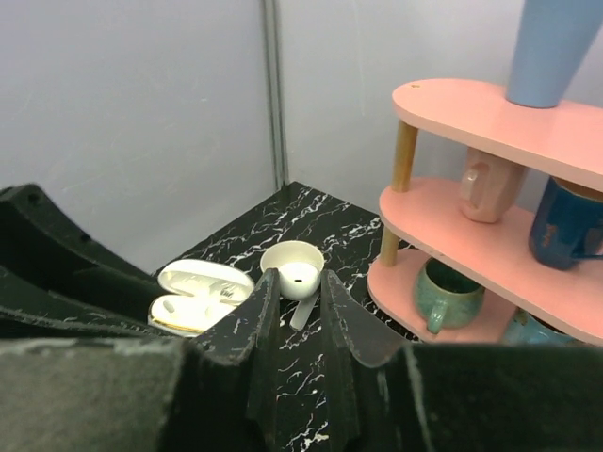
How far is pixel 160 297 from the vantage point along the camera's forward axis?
198 millimetres

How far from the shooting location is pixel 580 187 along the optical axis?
1.320 feet

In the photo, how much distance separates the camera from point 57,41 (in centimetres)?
51.3

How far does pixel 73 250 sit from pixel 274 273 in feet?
0.409

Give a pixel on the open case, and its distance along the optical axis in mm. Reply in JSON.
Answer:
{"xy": [199, 295], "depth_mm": 201}

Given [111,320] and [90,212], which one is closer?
[111,320]

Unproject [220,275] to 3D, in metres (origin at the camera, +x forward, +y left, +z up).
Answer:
(0.198, 0.046, -0.024)

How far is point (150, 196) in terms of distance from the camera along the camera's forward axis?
722 mm

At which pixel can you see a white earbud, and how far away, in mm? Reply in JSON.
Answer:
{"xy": [170, 306], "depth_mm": 196}

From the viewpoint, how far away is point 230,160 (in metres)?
0.851

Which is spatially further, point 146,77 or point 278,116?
point 278,116

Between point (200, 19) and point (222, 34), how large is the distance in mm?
57

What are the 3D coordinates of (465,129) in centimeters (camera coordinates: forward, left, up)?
(39.3, -17.2, 10.8)

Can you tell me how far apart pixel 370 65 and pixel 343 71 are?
65mm

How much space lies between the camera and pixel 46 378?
0.032 meters

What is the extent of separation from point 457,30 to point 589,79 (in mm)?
200

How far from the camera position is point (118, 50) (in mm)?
577

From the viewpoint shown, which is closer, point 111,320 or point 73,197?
point 111,320

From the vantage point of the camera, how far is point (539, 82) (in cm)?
42.3
